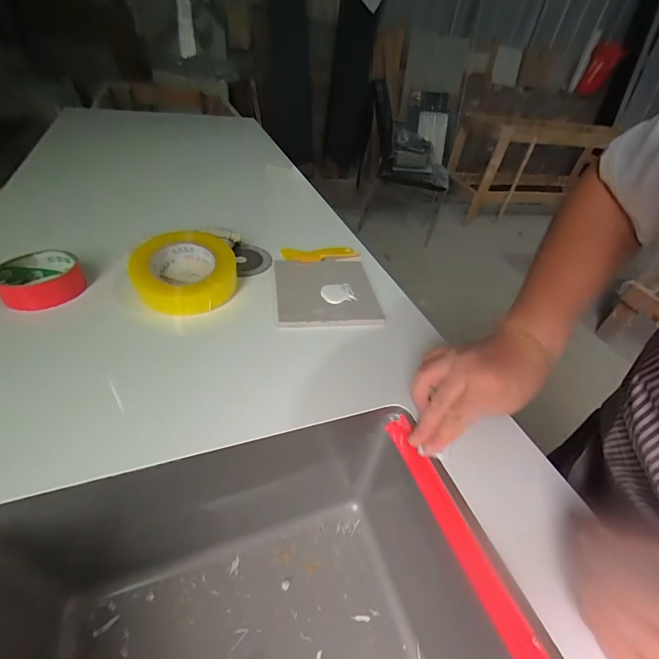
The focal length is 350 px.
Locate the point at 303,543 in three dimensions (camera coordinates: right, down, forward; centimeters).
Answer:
(-3.4, 27.2, 44.6)

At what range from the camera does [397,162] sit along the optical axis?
2.199 metres

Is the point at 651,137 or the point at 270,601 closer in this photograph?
the point at 651,137

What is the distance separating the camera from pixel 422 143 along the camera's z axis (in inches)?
88.78

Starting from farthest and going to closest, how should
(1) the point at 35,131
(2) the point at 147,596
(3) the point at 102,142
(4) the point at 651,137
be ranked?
(1) the point at 35,131 → (3) the point at 102,142 → (2) the point at 147,596 → (4) the point at 651,137

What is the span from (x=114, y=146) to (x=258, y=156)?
478 millimetres

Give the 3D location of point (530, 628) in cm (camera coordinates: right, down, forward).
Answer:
(14.5, 21.5, 25.4)

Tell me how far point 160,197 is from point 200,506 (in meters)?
1.370

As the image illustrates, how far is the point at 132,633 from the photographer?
365 millimetres

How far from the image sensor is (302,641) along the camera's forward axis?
1.241 feet

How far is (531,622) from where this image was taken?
25.6 cm

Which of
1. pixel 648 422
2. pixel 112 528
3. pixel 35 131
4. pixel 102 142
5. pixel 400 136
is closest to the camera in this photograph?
pixel 648 422

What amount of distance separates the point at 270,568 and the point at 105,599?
0.577 ft

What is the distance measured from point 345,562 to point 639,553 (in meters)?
0.305

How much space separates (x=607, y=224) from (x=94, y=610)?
0.650 meters

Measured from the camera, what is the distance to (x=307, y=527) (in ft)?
1.504

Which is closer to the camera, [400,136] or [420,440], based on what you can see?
[420,440]

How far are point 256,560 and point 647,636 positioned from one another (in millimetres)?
367

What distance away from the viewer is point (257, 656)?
364 millimetres

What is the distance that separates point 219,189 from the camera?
4.593 ft

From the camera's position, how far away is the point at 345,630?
39.0 centimetres

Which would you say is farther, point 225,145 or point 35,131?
point 35,131

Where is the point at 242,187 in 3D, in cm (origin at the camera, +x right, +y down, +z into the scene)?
(-34.5, -56.7, 140.0)
